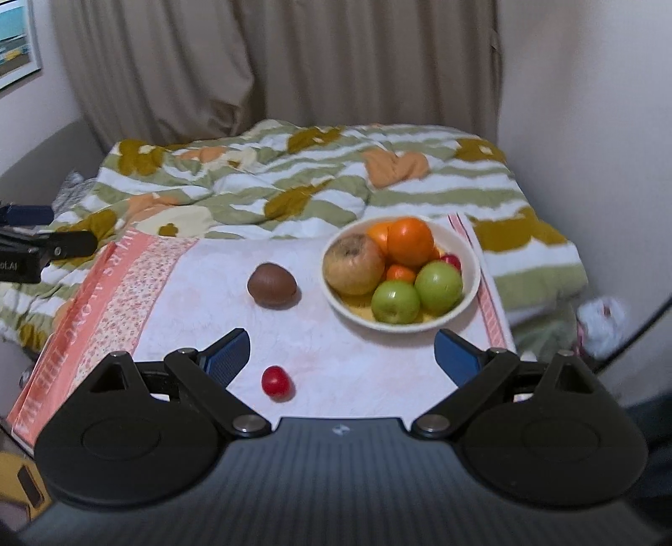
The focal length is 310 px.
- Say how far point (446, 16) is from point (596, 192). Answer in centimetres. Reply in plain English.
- Going straight from point (446, 16) to point (596, 192) covers 99.3 centimeters.
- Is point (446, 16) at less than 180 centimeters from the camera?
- yes
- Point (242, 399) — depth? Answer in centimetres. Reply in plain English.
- Point (242, 399) is at a depth of 30.1 centimeters.
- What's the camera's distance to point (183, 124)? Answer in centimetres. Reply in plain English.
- Relative to the camera, point (183, 124) sits at a depth of 131.7 centimeters.
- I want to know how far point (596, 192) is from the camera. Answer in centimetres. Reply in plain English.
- Point (596, 192) lies at roughly 62.9 centimeters from the camera.
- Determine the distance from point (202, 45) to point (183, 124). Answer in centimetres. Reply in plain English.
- The distance from point (202, 45) to point (183, 124) is 42.3 centimeters.
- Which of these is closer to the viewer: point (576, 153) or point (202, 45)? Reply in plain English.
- When point (576, 153) and point (202, 45) are compared by distance to the camera, the closer is point (576, 153).
